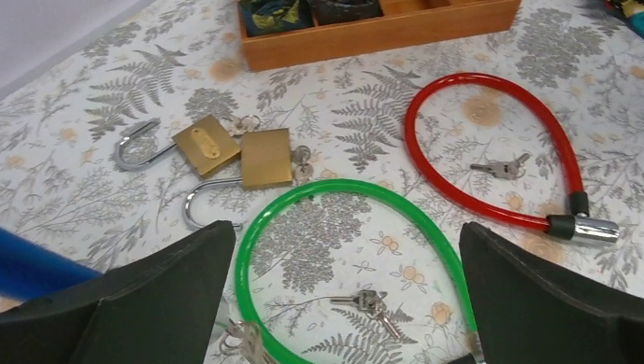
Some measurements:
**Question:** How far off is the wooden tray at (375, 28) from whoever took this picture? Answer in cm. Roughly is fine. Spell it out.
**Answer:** Forty-seven centimetres

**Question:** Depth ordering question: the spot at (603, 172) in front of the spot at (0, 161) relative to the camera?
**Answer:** Yes

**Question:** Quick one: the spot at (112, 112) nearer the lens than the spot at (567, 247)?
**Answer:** No

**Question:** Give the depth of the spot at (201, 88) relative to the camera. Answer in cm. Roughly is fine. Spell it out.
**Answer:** Fifty centimetres

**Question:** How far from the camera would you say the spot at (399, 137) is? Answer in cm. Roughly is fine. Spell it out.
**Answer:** Forty-four centimetres

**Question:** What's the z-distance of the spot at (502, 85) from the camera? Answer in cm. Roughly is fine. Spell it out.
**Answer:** Forty-six centimetres

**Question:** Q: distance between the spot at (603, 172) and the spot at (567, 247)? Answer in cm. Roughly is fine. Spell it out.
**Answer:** Ten centimetres

